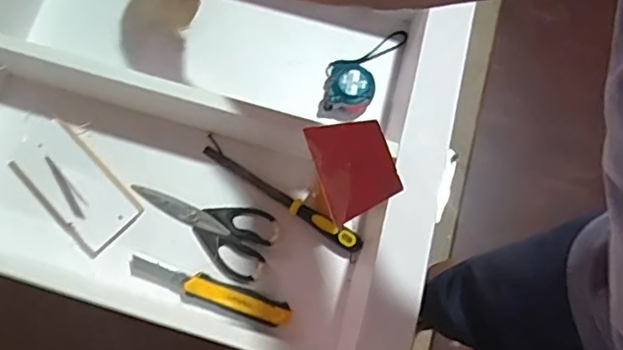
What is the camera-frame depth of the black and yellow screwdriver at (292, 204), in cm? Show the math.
Edge pixels: (208, 146), (360, 249)
Physical size across the line of sight ≈ 25.6 cm
Size in pixels = √((360 − 208)² + (249 − 146)²) = 184 px
Focal length ≈ 570 px
Depth = focal length × physical size ÷ size in pixels = 570 × 25.6 ÷ 184 = 79.3 cm
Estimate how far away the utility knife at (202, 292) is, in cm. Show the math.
Edge pixels: (129, 263), (291, 319)
Physical size across the line of sight ≈ 22.6 cm
Size in pixels = √((291 − 129)² + (319 − 263)²) = 171 px
Depth = focal length × physical size ÷ size in pixels = 570 × 22.6 ÷ 171 = 75.3 cm
